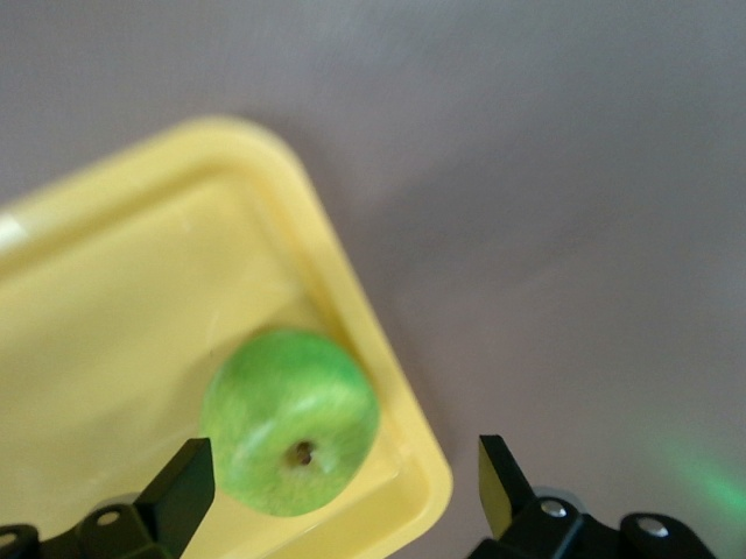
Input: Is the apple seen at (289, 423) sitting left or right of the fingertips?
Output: left
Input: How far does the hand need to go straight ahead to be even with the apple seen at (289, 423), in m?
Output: 0.015 meters
